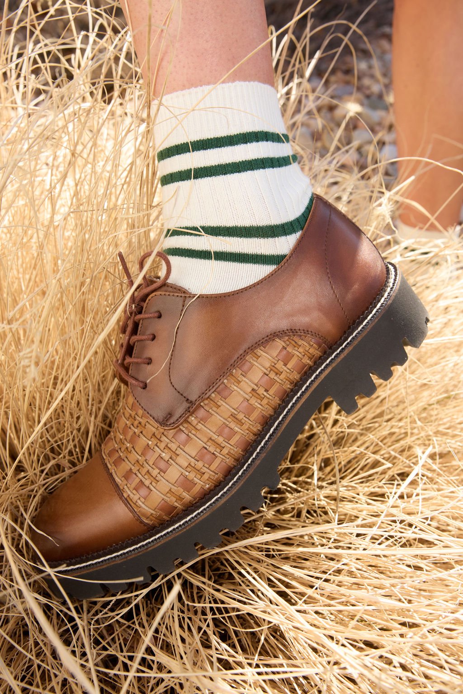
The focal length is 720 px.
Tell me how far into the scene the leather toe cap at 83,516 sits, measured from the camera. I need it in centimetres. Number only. 42.9
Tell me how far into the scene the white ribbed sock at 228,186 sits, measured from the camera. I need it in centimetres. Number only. 41.3
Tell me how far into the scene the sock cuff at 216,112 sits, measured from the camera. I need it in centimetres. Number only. 40.3
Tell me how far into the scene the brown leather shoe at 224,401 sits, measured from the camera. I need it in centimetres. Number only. 41.8
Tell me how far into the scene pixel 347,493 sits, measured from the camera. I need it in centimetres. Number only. 49.6
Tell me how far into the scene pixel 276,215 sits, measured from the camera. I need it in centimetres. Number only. 41.7
